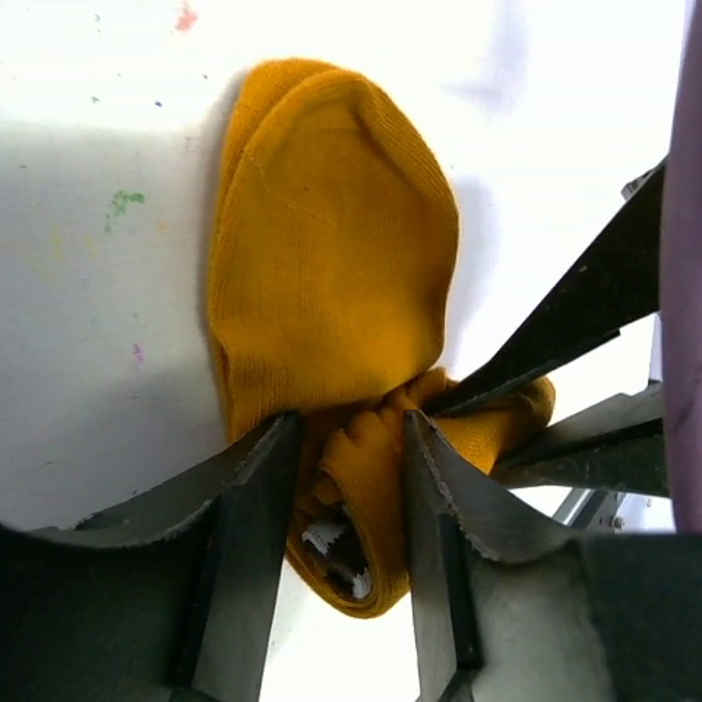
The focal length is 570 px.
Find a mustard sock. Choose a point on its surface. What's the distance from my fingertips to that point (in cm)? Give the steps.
Where the fingertips would meet: pixel (343, 422), depth ≈ 14.9 cm
Mustard sock: pixel (334, 247), depth ≈ 14.9 cm
Ahead = object depth − fingertip depth = 14.9 − 14.9 = 0.0 cm
Right of the fingertips ≈ -0.2 cm
Down from the fingertips ≈ -4.5 cm
Straight-line distance = √(ahead² + right² + down²) = √(0.0² + (-0.2)² + (-4.5)²) = 4.5 cm
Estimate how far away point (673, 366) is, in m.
0.070
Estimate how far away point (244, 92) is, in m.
0.123
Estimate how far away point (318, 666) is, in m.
0.182
